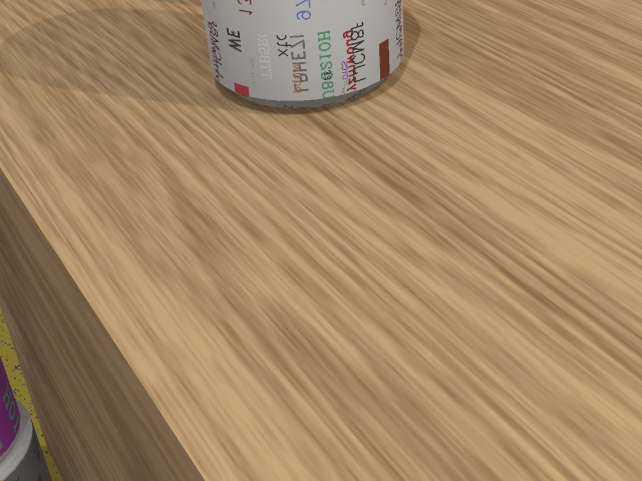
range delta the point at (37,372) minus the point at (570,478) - 10.5 inches.
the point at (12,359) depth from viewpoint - 26.1 inches.
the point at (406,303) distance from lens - 9.9 inches.
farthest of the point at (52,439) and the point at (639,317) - The point at (52,439).
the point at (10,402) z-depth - 17.3 inches.
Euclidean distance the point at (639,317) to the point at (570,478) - 2.2 inches.
